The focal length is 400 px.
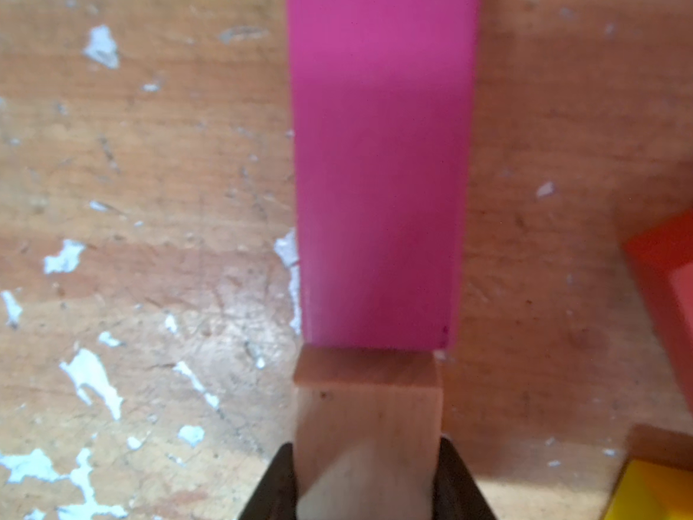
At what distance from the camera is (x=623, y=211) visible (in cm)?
7.5

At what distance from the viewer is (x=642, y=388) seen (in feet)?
0.28

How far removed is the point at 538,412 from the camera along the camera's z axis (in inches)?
3.60

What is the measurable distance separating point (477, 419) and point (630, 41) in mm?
79

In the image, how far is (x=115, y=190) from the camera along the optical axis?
0.288 ft

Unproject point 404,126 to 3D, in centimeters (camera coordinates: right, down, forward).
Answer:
(0.9, -2.0, 6.2)

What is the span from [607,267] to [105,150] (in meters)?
0.11

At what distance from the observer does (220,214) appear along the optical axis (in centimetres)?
8.6

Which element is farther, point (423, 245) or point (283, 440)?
point (283, 440)

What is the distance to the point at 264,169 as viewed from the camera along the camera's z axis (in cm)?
8.1

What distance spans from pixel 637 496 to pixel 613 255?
5.2 centimetres

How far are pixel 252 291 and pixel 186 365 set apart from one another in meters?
0.03

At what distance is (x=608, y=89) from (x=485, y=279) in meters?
0.04

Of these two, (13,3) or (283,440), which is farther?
(283,440)

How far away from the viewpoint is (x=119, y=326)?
9.9 cm

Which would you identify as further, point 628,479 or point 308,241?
point 628,479

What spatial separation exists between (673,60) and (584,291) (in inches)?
1.69

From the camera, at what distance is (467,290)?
0.08 m

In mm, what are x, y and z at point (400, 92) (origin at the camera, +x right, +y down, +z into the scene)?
(8, -24, 60)

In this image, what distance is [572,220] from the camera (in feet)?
0.25

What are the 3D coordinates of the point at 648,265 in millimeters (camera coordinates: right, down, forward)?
(54, 1, 68)
